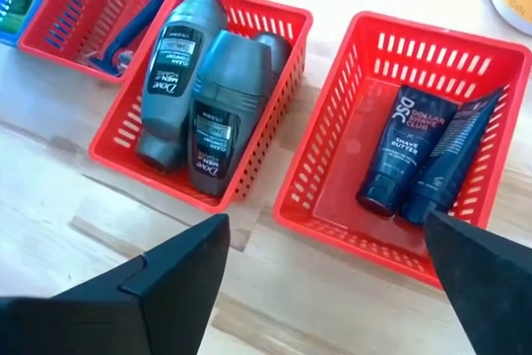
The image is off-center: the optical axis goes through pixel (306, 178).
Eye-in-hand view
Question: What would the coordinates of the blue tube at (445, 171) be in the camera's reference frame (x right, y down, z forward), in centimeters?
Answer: [9.0, -0.4, 20.6]

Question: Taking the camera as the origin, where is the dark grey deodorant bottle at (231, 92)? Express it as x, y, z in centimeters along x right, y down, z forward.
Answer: [-4.4, -5.1, 19.1]

